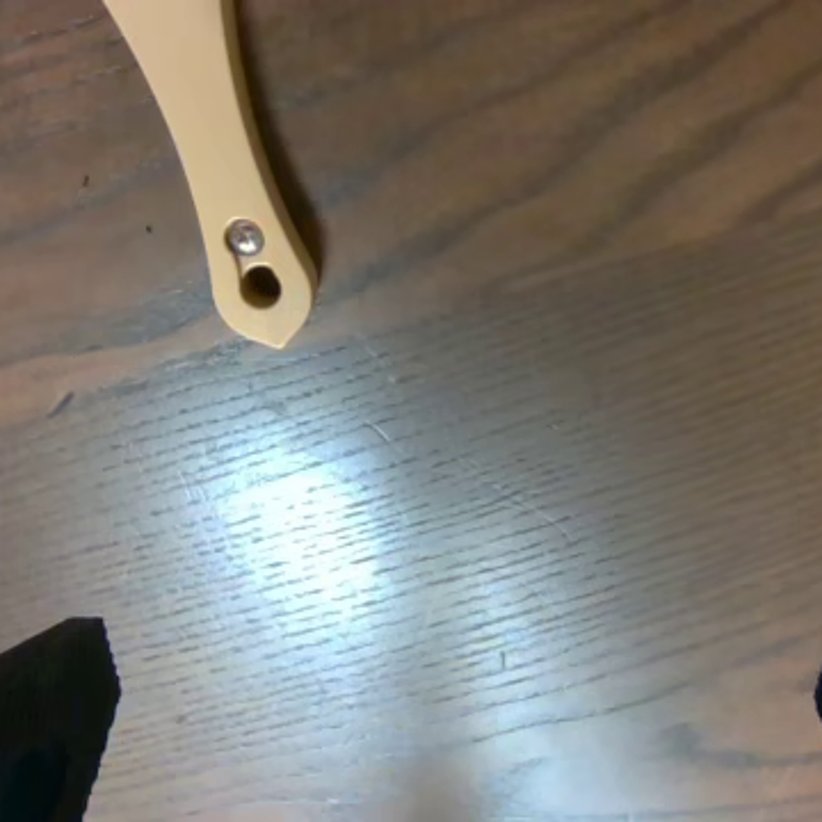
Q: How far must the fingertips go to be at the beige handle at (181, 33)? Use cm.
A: ~14.8cm
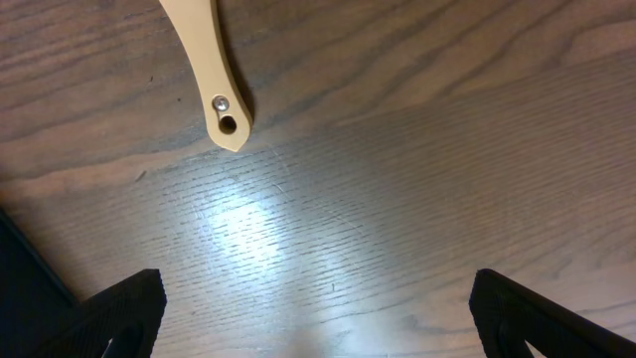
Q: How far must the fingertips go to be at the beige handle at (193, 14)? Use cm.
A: ~14.8cm
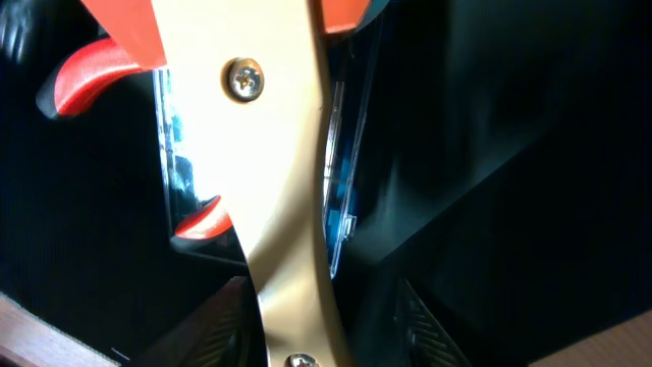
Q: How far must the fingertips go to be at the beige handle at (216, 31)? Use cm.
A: ~7.4cm
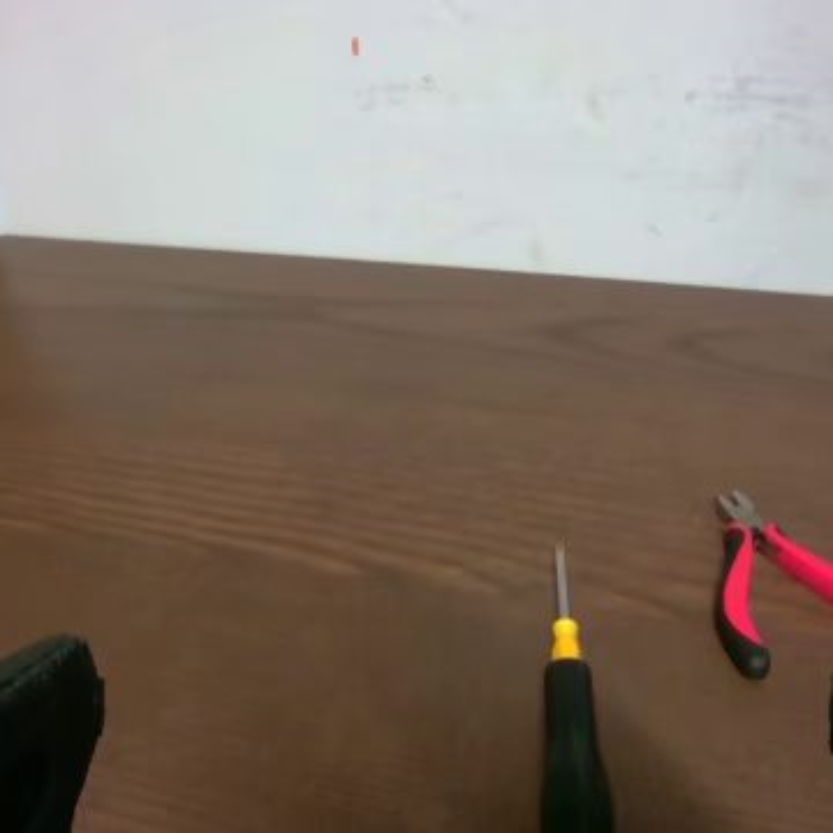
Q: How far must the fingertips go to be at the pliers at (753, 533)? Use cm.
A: ~29.1cm
